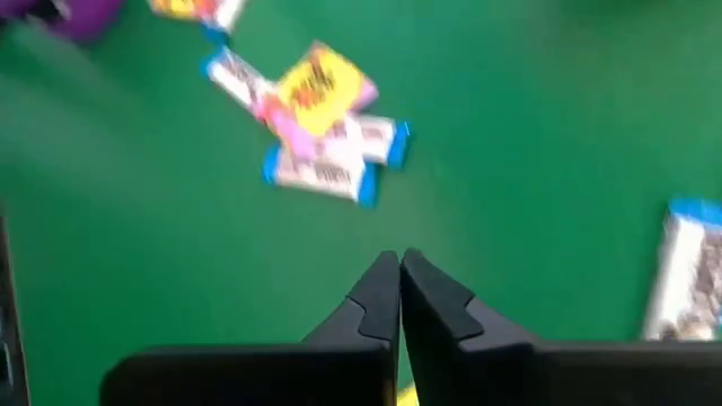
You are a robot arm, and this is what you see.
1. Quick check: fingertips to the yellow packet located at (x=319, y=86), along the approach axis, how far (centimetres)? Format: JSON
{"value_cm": 21.5}
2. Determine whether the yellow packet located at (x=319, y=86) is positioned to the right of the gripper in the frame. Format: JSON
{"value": false}
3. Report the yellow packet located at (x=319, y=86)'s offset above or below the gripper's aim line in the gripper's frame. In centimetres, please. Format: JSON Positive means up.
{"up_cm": 4.1}
